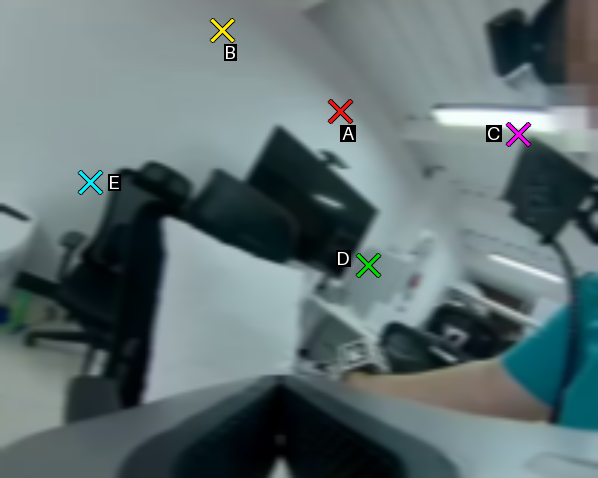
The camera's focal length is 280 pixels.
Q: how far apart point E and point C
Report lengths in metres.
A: 3.13 meters
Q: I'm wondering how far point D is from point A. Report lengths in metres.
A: 1.53 meters
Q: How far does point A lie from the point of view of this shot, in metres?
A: 2.36 meters
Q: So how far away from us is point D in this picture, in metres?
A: 2.90 meters
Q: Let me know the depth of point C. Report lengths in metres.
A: 1.97 meters
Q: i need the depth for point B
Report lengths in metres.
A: 1.59 meters
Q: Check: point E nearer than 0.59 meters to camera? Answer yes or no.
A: No
